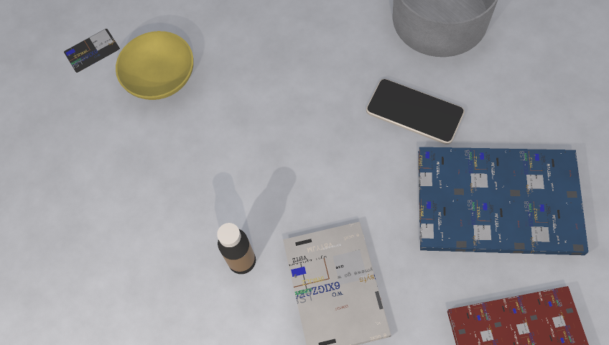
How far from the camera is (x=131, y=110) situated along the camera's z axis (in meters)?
1.118

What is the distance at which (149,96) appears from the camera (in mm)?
1084

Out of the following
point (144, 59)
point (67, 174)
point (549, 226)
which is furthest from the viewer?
point (144, 59)

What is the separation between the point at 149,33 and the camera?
1135 millimetres

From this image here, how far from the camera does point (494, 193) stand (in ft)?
3.292

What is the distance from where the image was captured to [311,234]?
99.6 cm

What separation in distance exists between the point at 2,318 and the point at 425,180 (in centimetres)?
66.3

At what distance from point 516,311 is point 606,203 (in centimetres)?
22.8

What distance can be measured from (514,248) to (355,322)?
0.255 meters

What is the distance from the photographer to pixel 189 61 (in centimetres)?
112.8

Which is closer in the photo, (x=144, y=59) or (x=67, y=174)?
(x=67, y=174)

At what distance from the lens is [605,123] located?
3.470 ft

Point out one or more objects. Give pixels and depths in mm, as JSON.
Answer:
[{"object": "bowl", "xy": [154, 65], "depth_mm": 1147}]

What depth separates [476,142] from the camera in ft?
3.469

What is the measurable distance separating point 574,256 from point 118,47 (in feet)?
2.686

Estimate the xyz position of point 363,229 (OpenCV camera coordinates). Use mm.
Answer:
(90, 86, 1010)

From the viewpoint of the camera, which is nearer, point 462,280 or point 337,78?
point 462,280

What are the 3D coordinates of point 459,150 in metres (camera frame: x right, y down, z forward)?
(0.241, -0.034, 1.035)
